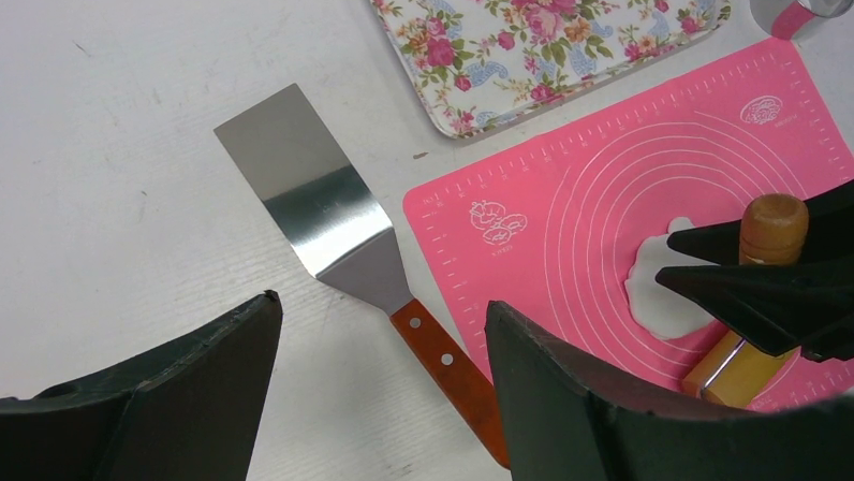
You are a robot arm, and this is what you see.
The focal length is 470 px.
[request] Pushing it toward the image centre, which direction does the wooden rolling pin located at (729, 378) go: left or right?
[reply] Left
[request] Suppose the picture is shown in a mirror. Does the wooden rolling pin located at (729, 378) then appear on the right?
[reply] No
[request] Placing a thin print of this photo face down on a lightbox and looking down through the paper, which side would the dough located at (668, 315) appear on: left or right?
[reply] Left
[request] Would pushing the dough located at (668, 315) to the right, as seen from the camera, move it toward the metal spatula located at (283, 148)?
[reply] No
